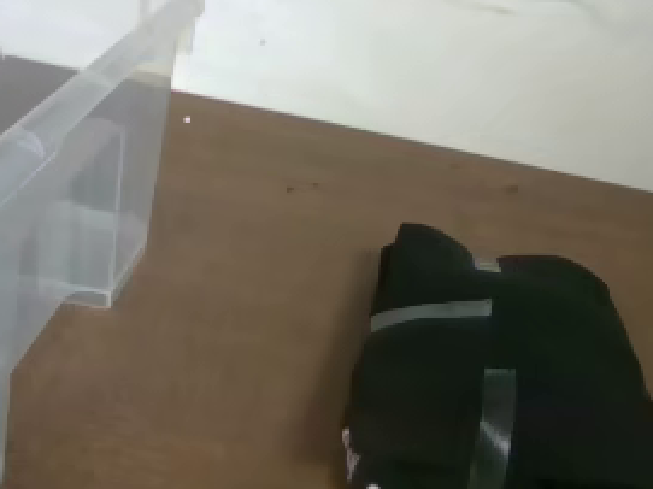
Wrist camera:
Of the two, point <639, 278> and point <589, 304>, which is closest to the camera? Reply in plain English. Going with point <589, 304>.
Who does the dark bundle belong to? The photo can't tell me who owns it.
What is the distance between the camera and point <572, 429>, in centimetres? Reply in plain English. 28.2 cm from the camera.
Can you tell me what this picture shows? A dark, folded bundle of fabric with shiny strips of tape on it sits on a brown surface, with a clear plastic container at the left and a pale area behind.
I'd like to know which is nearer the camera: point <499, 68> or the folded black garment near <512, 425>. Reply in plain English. The folded black garment near <512, 425> sits closer.
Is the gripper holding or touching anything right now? No gripper fingers can be clearly made out in the photo, and nothing is plainly being held.
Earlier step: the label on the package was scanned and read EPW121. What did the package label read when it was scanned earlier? The label read EPW121.
